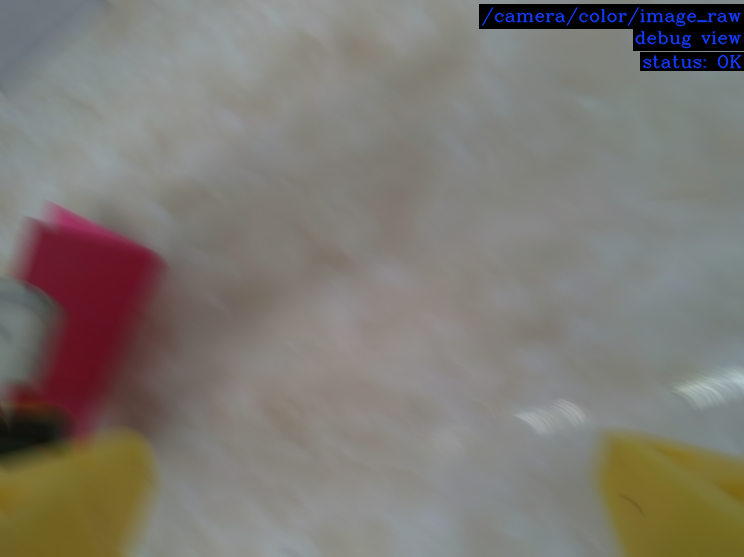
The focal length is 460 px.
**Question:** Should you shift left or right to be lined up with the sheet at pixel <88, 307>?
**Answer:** left

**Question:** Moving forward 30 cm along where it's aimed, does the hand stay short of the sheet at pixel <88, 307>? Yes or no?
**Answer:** No.

